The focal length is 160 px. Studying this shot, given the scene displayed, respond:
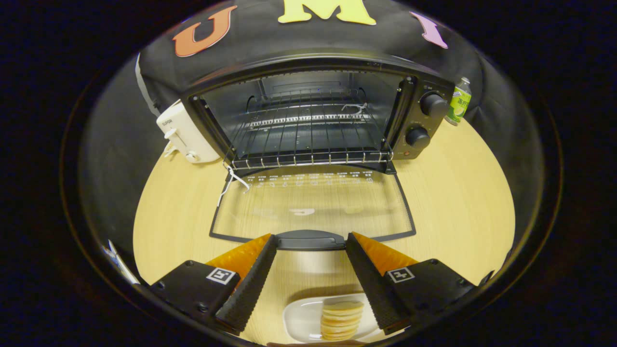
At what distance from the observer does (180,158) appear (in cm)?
31.1

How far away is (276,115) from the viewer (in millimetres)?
262

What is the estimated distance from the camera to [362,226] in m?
0.194

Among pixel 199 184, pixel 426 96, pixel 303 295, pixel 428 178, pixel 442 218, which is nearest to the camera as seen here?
pixel 426 96

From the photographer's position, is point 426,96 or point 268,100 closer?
point 426,96

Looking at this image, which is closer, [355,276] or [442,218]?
[355,276]

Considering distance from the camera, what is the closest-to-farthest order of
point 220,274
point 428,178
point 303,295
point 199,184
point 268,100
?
point 220,274 < point 303,295 < point 428,178 < point 199,184 < point 268,100

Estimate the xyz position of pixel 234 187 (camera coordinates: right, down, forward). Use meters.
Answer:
(-0.130, 0.015, 0.243)

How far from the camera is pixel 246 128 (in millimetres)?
251

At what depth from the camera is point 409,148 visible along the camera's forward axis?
0.652 ft

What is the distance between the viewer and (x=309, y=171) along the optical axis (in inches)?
9.95

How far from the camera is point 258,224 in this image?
205 mm

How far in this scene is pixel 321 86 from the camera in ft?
0.997

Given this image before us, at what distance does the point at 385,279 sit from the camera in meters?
0.064

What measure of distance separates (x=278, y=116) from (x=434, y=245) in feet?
1.169

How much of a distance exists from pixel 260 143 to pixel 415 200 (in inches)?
10.87

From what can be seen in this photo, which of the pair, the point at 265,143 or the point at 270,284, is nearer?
the point at 270,284

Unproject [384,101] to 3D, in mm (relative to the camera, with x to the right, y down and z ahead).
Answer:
(98, -122, 172)

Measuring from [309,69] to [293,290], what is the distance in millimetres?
273

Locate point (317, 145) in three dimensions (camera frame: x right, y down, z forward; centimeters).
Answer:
(0.9, -6.2, 24.1)

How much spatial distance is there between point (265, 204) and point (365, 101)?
26.8 cm

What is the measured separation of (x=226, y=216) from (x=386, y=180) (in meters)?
0.261

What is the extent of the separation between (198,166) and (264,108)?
20.7 centimetres
